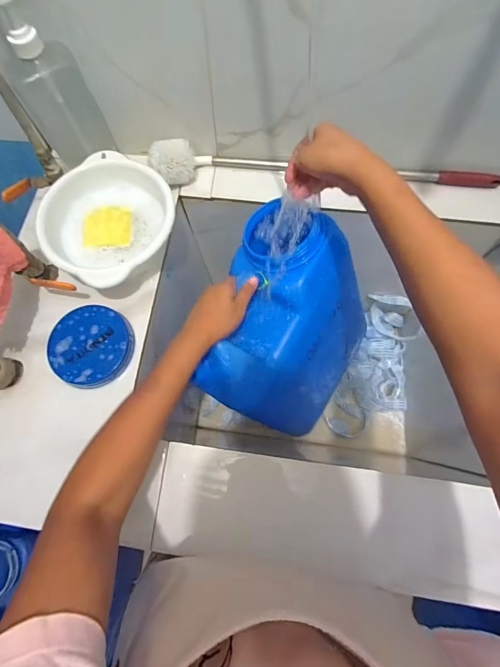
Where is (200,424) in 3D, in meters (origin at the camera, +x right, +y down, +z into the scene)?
(-0.130, 0.225, 0.843)

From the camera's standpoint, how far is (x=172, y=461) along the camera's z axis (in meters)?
0.458

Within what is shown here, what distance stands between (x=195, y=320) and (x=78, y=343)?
7.54 inches

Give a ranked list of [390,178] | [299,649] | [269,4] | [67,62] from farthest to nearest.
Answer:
[67,62] → [269,4] → [390,178] → [299,649]

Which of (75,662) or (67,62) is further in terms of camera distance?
(67,62)

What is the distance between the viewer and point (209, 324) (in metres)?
0.413

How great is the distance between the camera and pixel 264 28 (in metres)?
0.391

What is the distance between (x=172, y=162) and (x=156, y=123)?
3.12 inches

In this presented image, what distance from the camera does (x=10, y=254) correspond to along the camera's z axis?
1.351 ft

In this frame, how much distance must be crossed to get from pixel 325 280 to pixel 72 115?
1.465ft

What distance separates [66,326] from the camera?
0.477 meters

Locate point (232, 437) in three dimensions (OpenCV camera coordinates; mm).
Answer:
(-50, 252, 837)

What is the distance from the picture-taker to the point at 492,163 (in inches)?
21.87

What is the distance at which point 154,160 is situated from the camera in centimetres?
52.2

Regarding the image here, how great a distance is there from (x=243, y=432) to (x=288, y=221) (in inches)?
22.24

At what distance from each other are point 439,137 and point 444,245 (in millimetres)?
354

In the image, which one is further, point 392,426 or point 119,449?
point 392,426

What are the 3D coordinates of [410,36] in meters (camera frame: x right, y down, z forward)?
(0.190, -0.359, 0.394)

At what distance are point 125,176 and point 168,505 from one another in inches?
19.26

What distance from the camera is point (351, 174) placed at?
0.320 meters

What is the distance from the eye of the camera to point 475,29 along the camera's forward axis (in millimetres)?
375

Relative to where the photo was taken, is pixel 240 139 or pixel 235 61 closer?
pixel 235 61

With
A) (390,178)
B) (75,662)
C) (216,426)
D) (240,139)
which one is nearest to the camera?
(75,662)
